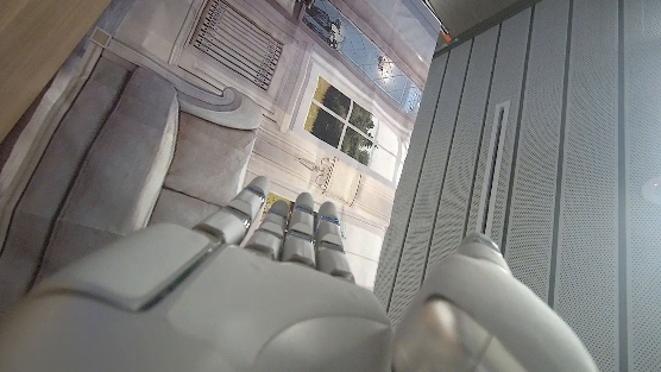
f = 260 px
Is point <624, 336> or point <77, 18> the nearer one?
point <77, 18>
Is point <120, 98> or point <65, 4> the nearer one?
point <65, 4>
Is point <364, 175> or point <484, 90> the nearer one?
point <364, 175>
How far is point <216, 174> from me, looking through this camera? [inches] Write numbers in words.
twenty-five inches
Estimate, in the real 3D scene, the distance from point <77, 18> to point <624, 336>. [inches] Write numbers in words.
fifty-eight inches
How far is it from point <364, 175> over to point <120, 98>? [inches] Write numbers in words.
twenty-four inches
